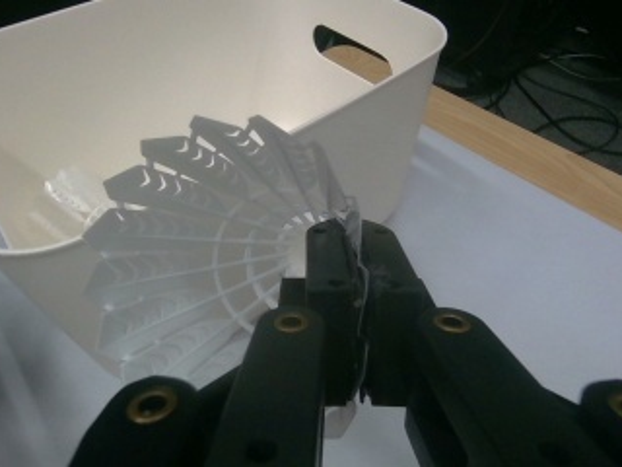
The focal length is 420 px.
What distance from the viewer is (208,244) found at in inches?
6.19

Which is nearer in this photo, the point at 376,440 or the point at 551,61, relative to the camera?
the point at 376,440

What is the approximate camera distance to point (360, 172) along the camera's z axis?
0.802ft

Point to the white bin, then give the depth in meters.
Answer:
(135,59), 0.297 meters

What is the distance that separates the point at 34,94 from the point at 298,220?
21.6cm

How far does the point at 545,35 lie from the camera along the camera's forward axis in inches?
63.03

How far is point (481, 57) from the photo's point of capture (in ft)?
4.583

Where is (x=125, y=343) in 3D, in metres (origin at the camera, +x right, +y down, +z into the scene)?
(-0.060, 0.035, 0.135)

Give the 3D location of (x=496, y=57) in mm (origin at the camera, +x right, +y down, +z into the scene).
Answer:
(618, -586, 1407)

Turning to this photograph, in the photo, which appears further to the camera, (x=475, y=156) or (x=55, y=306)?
(x=475, y=156)

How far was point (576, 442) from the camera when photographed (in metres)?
0.049

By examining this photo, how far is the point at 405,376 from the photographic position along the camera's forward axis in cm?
7.8

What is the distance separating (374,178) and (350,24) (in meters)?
0.118

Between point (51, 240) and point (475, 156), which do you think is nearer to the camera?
point (51, 240)

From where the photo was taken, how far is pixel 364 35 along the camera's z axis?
0.292 metres

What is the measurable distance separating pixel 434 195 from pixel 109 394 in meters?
0.281

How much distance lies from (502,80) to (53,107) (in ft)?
5.266

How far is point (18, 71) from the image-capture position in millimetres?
252
